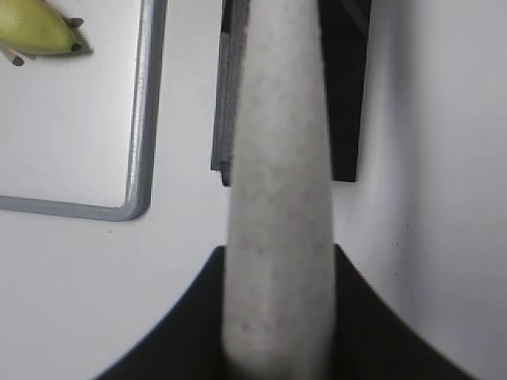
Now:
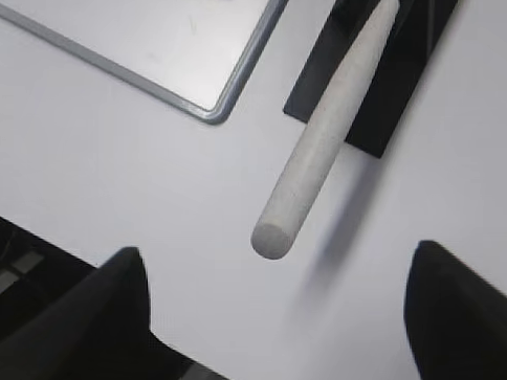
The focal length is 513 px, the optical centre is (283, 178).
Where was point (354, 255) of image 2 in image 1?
hidden
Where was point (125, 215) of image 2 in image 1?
[74, 367]
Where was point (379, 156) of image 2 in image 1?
[352, 184]
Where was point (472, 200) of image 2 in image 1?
[490, 195]
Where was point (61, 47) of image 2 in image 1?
out of view
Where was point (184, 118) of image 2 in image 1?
[97, 226]
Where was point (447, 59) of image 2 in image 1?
[392, 26]
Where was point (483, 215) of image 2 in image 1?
out of view
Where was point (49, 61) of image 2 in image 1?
out of view
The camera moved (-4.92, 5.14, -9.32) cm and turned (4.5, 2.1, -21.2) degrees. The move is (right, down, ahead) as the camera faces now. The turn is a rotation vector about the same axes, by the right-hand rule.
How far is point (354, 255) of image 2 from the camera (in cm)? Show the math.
In image 1: hidden, so can't triangulate
Depth by eye ≈ 36.8 cm
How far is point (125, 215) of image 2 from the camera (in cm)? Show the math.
In image 1: (74, 367)
Lens distortion: small
With the camera's turn undone = (74, 367) rotated by (-4.5, -2.1, 21.2) degrees = (-18, 320)
Shift in x = -18 − 125 = -143 px
Pixels from centre = -18 − 283 = -301 px
Depth = (focal length × move right − pixels from centre × move ahead) ÷ shift = (513 × (-4.92) − (-301) × (-9.32)) ÷ (-143) = (-2523.96 − 2805.32) ÷ (-143) = -5329.28 ÷ (-143) = 37.3 cm
